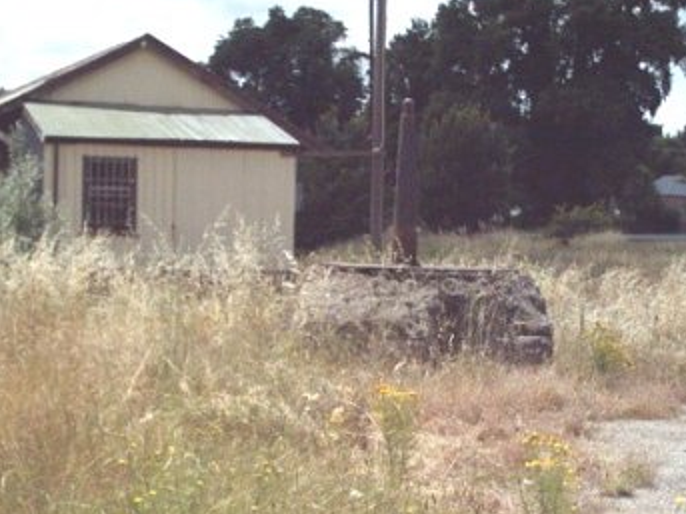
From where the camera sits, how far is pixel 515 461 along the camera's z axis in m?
6.00

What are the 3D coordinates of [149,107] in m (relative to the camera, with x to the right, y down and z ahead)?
(-3.94, -3.03, 23.49)

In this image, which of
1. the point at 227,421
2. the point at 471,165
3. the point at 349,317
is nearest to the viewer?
the point at 227,421

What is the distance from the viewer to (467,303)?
31.0 ft

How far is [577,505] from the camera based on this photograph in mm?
5168

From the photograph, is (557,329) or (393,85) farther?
(393,85)

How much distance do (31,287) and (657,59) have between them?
1805 inches

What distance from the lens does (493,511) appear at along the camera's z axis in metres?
4.82

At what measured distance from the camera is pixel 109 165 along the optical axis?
21359mm

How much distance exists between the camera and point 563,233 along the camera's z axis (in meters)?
32.9

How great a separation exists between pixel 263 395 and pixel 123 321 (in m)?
1.41

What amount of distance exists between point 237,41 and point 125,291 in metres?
50.6

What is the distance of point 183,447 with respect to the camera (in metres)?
4.83

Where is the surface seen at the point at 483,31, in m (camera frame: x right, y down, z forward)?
(5.90, -9.51, 49.66)

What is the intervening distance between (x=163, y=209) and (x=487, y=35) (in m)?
30.5

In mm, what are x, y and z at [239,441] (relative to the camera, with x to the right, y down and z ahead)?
(-493, 871, 5388)

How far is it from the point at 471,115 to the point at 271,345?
33109mm

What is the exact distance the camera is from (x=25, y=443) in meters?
4.54

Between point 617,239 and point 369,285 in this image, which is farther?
point 617,239

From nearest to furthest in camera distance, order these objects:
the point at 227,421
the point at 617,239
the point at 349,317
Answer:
the point at 227,421 < the point at 349,317 < the point at 617,239

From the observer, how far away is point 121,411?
17.0 ft

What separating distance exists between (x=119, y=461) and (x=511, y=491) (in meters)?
1.91

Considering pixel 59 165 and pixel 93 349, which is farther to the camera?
pixel 59 165
